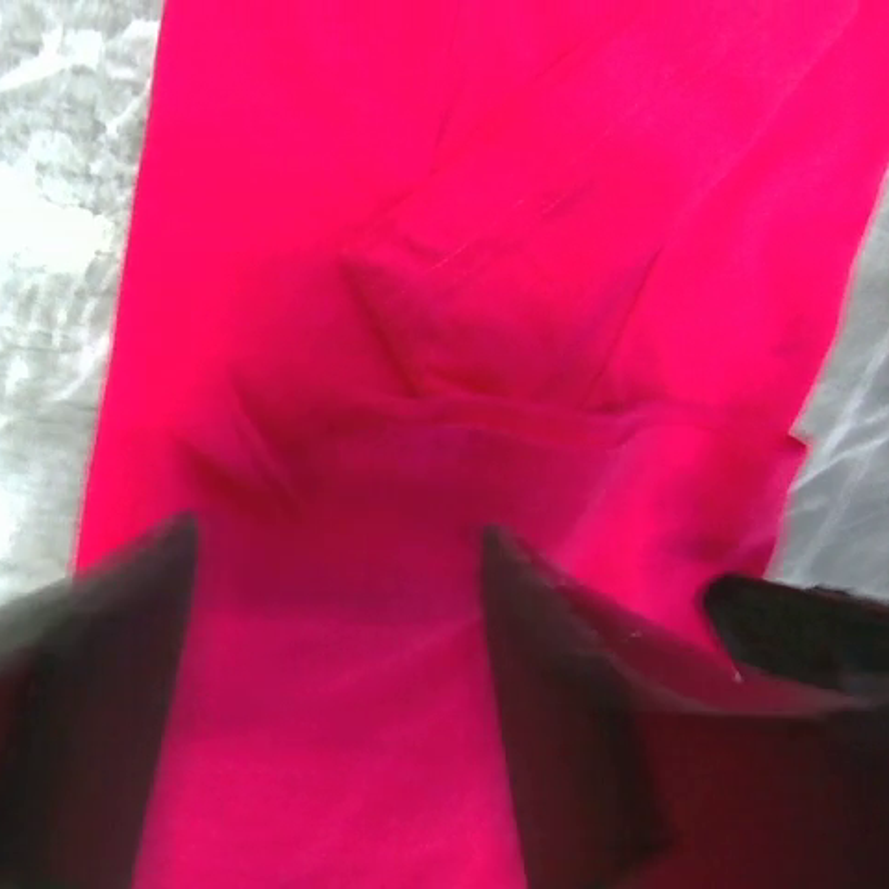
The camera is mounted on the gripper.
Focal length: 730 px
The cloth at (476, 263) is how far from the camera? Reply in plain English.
The scene depth at the cloth at (476, 263) is 205 mm.
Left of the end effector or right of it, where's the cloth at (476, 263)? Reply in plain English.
The cloth at (476, 263) lies to the gripper's right.
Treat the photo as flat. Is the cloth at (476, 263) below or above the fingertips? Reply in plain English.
The cloth at (476, 263) appears above the fingertips in the photo.
